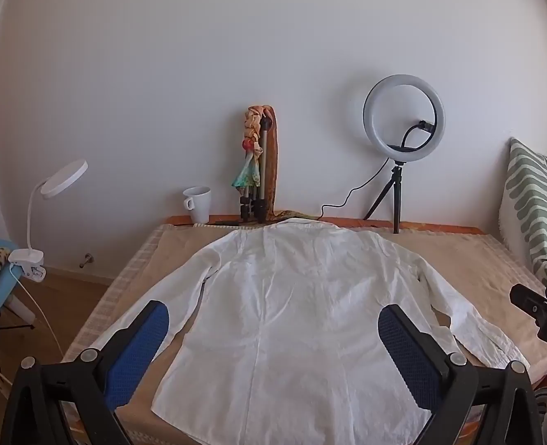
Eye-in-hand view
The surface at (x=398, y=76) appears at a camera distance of 0.522 m.
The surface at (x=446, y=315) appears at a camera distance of 0.360 m.
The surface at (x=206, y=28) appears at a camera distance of 0.555 m.
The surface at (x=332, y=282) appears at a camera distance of 0.474 m.
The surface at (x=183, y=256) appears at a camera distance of 0.556 m.
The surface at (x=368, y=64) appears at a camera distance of 0.596 m.
